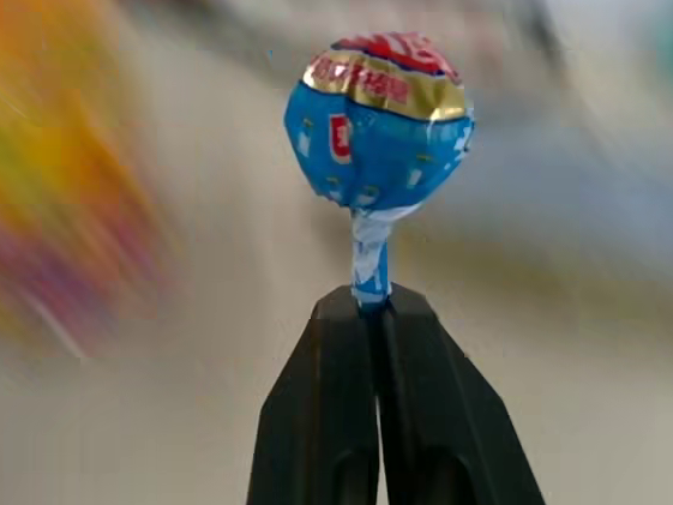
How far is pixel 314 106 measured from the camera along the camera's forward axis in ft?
0.27

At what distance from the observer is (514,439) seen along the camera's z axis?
0.06 meters

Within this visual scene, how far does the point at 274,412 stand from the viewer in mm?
64

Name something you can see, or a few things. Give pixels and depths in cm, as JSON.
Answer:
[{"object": "blue lollipop", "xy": [380, 124], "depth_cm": 7.8}]

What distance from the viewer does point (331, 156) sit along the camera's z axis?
0.08m

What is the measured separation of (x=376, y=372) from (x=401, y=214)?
27 millimetres

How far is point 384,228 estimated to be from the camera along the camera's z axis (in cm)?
8.4

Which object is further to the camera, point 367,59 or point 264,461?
point 367,59

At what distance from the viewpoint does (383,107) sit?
0.08 meters

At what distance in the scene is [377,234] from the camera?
0.08 m

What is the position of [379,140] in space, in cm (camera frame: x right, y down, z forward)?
(0.7, -1.8, 7.8)

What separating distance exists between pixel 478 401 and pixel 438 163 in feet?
0.13

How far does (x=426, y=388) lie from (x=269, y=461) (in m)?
0.02

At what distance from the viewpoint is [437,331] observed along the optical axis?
76mm

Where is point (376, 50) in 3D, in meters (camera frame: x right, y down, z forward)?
(0.007, -0.035, 0.083)
